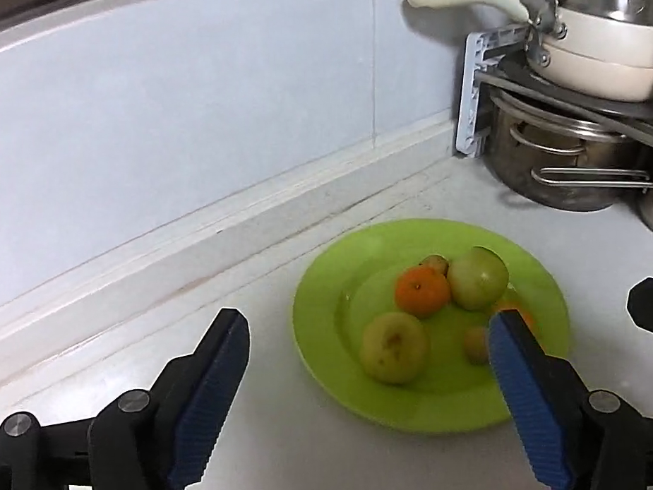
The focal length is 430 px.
(1) Quick one: the green fruit at 394,341 wider than 70 mm?
Solution: No.
(2) Work out the camera-relative left/right, up/down and forward/back move that takes the green fruit at 394,341 to the spot where the green plate at 344,290 is. Measure in millimeters. No need to be exact.
Solution: left: 37, up: 15 and forward: 91
